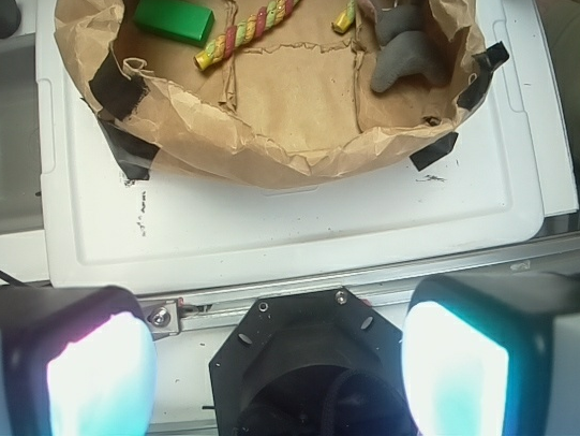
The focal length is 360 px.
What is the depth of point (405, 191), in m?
0.284
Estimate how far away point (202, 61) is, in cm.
27.7
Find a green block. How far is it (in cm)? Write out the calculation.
Position in the image: (173, 17)
Opposite edges: (137, 7), (211, 29)
Size in the image = √((211 - 137)² + (29 - 7)²) = 77 px
Physical size ≈ 6.4 cm
Depth = focal length · physical size / size in the image = 360 · 6.4 / 77 = 29.9 cm
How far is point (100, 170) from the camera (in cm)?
29.1
